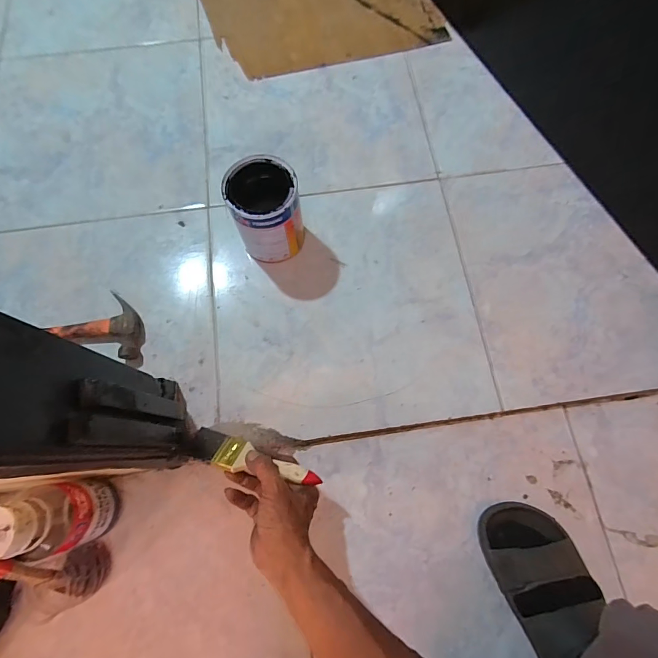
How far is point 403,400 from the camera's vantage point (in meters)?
0.544

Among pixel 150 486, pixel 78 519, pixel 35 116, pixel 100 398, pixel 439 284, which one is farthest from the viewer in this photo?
pixel 35 116

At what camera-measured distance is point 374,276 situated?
0.600 meters

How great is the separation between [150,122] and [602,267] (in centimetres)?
80.3

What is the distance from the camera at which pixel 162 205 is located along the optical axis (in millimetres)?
641

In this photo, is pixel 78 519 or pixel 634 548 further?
pixel 634 548

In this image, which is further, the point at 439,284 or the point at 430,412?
the point at 439,284

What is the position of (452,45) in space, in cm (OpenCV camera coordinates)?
(24.2, -55.4, 75.0)

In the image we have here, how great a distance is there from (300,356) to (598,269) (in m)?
0.484

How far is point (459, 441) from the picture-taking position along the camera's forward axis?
21.27 inches

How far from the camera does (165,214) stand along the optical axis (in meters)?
0.637

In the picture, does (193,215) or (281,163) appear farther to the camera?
(193,215)

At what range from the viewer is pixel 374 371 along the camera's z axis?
55.5 cm

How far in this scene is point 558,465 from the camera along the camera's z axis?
1.730 ft

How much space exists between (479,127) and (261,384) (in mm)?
590

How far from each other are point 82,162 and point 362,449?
0.670m

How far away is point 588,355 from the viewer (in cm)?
56.0

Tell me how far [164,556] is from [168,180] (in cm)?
57.5

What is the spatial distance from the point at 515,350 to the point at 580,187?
326 millimetres

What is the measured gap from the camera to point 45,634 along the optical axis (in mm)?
467

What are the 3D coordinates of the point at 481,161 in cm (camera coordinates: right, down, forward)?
(26.4, -29.1, 66.6)

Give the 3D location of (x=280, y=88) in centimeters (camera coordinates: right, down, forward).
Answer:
(-8.9, -44.4, 70.8)

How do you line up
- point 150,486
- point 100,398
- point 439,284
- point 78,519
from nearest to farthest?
point 100,398 < point 78,519 < point 150,486 < point 439,284
